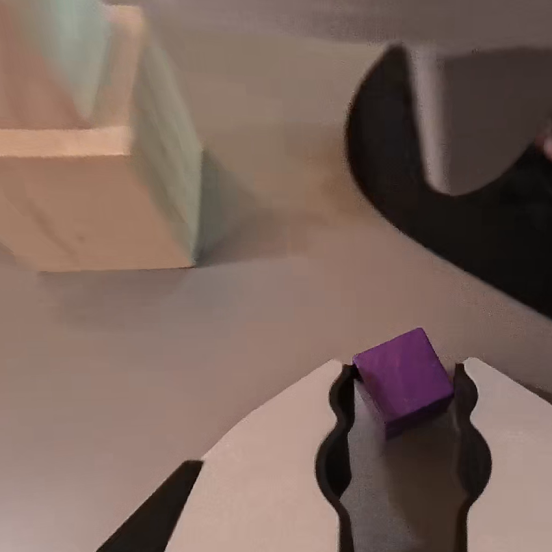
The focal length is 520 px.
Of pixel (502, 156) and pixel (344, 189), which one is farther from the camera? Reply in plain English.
That would be pixel (344, 189).
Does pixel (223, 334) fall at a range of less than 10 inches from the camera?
yes
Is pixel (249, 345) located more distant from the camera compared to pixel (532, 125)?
yes
